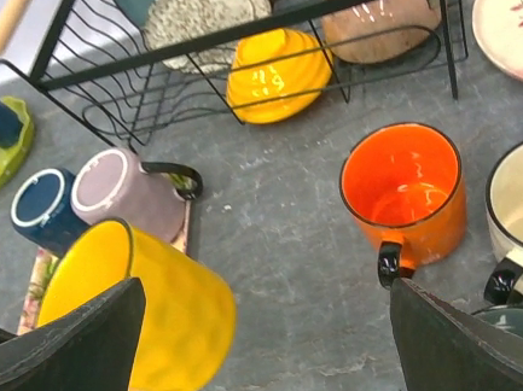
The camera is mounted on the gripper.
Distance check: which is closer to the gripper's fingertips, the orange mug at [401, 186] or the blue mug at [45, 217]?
the orange mug
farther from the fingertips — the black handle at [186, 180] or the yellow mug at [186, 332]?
the black handle
